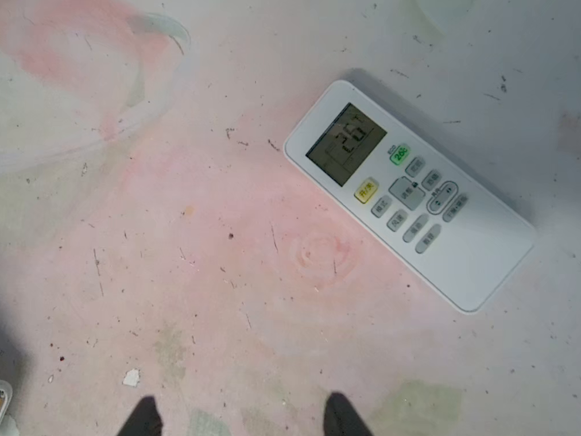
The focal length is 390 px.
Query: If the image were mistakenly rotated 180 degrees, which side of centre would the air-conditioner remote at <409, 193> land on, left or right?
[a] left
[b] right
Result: a
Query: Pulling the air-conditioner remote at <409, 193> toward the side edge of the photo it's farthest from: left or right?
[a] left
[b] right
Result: a
